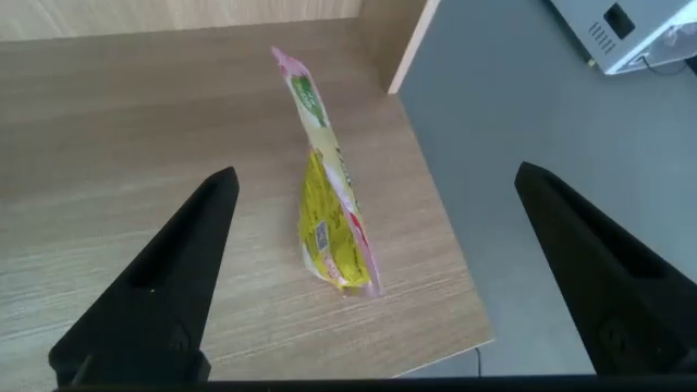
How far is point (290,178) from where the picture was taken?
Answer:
around 16.3 inches
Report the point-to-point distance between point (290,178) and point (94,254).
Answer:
around 8.3 inches
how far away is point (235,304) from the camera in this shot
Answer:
around 13.8 inches
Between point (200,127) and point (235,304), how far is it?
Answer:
around 8.3 inches
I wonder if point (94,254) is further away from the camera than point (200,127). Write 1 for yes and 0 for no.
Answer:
0
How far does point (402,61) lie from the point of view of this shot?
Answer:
around 17.9 inches
